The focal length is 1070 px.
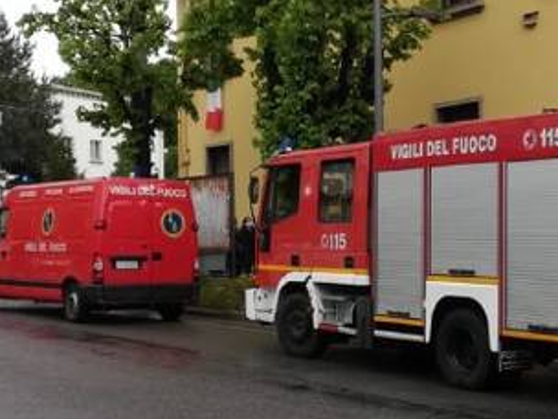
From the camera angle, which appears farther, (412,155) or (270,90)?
(270,90)

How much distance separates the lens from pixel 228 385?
10284mm

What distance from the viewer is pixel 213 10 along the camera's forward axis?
742 inches

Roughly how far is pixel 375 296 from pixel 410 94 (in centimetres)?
1087

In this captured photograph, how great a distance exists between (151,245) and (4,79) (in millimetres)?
45742

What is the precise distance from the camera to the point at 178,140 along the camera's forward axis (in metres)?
30.6

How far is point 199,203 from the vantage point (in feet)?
82.0

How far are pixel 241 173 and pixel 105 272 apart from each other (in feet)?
34.2

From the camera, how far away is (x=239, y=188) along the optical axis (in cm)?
2695

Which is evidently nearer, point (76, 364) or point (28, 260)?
point (76, 364)

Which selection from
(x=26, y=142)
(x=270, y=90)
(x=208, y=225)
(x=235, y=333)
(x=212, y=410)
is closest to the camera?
(x=212, y=410)

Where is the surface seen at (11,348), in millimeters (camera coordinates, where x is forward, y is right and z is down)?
(13695, -3363, 1750)

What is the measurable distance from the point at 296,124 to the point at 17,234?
557 centimetres

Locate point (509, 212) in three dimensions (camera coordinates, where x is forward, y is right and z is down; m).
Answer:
(9.51, 2.07, 0.02)

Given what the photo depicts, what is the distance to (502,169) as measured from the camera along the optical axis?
378 inches

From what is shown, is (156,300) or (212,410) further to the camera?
(156,300)

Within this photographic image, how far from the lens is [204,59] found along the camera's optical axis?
69.4 ft

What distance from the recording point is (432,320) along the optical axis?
1036 cm

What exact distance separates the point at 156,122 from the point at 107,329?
8.82m

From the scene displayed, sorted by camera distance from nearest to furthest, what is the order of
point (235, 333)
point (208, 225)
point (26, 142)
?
point (235, 333)
point (208, 225)
point (26, 142)

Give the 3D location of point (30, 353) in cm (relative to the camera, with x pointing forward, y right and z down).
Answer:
(1306, -299, 174)

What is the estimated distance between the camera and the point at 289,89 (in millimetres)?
18173

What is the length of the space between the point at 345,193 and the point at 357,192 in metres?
0.22
